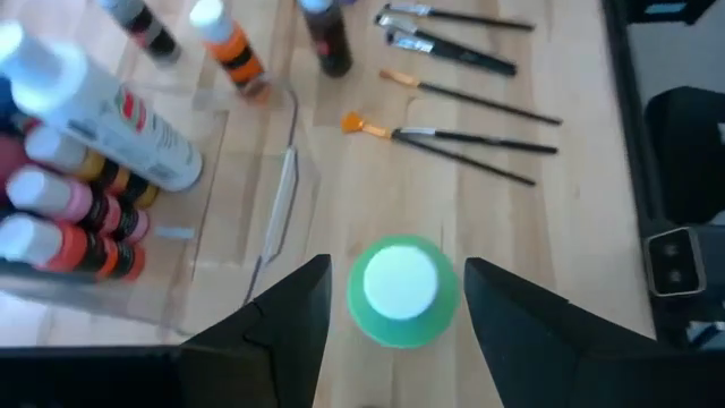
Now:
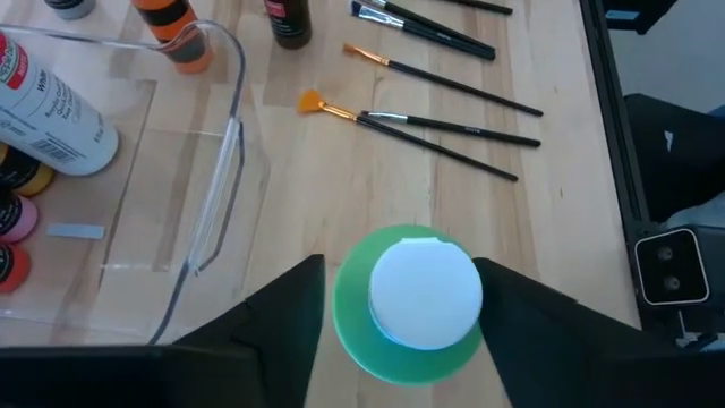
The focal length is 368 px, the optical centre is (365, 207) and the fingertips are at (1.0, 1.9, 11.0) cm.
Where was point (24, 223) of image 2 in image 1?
[140, 228]
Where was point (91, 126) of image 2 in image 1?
[184, 153]
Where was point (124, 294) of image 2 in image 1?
[211, 281]
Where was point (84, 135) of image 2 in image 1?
[180, 160]
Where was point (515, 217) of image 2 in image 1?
[533, 217]
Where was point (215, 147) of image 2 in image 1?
[276, 169]
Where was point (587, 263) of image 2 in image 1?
[601, 258]
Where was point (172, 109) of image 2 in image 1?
[241, 134]
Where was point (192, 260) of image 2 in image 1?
[263, 255]
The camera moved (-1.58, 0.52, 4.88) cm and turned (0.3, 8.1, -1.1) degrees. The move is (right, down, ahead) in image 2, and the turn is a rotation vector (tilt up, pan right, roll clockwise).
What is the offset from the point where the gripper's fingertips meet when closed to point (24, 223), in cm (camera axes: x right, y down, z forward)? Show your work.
Match in image 1: (140, 228)
Lens distortion: small
Without the rotation = (140, 228) rotated by (-0.3, -8.1, 1.1) degrees = (61, 227)
Shift in x = 61 − 24 = 37 px
Pixels from centre = 61 − 365 = -304 px
Depth = (focal length × move right − pixels from centre × move ahead) / shift = (368 × (-1.58) − (-304) × 4.88) / 37 = (-581.44 − (-1483.52)) / 37 = 902.08 / 37 = 24.4 cm
Right of the camera ≈ -23.0 cm
Down from the camera ≈ 1.1 cm
From the fingertips = (right, down, depth) − fingertips = (-23.0, 1.1, 24.4) − (1.0, 1.9, 11.0) = (-24.0, -0.8, 13.4) cm
Between the fingers? no
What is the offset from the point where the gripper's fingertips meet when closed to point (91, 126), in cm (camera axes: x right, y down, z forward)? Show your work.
Match in image 1: (184, 153)
Lens distortion: small, but the shift is too small to rely on once the turn is undone
Depth by eye ≈ 24.3 cm
Right of the camera ≈ -18.4 cm
Down from the camera ≈ -5.4 cm
From the fingertips = (right, down, depth) − fingertips = (-18.4, -5.4, 24.3) − (1.0, 1.9, 11.0) = (-19.4, -7.3, 13.3) cm
Between the fingers? no
